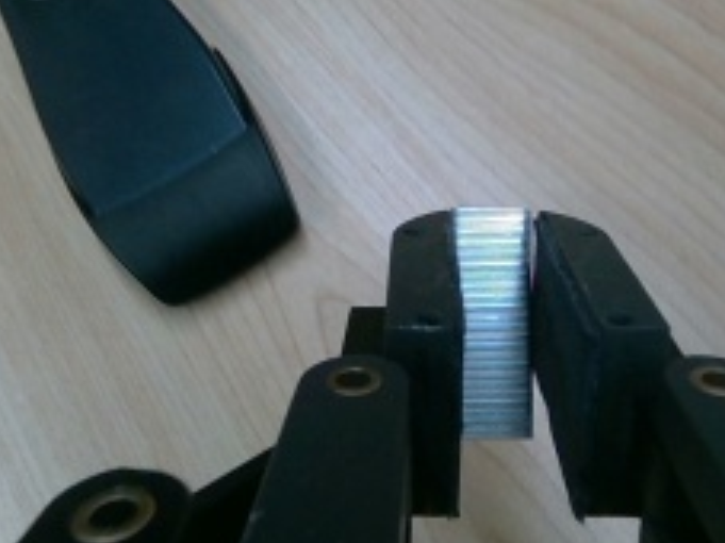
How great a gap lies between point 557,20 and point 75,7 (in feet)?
0.446

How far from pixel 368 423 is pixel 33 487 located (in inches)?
5.33

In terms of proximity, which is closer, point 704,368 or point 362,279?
point 704,368

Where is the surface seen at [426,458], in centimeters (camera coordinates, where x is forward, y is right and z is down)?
(7.9, 0.7, 2.1)

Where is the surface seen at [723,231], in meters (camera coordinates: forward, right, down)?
(0.164, 0.090, -0.010)

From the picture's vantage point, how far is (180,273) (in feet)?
0.567

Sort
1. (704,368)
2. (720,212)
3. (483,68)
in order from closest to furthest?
1. (704,368)
2. (720,212)
3. (483,68)

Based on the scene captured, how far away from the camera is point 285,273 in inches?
7.06

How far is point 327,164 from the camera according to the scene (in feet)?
0.616

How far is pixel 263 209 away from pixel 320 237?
0.018 m

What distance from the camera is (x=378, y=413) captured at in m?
0.066

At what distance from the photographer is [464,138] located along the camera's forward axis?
18.4 centimetres

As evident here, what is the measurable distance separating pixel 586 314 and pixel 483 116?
118 millimetres

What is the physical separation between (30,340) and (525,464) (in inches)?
4.94

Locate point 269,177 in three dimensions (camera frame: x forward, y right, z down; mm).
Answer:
(172, -22, -23)

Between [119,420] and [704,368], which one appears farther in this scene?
[119,420]

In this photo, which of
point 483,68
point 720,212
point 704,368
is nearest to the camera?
point 704,368

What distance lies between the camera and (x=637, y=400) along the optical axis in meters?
0.073

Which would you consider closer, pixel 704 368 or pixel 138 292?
pixel 704 368

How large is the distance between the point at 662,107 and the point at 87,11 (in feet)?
0.526

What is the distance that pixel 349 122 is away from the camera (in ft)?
0.627

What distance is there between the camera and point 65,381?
0.179 metres

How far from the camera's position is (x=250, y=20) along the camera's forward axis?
208 mm
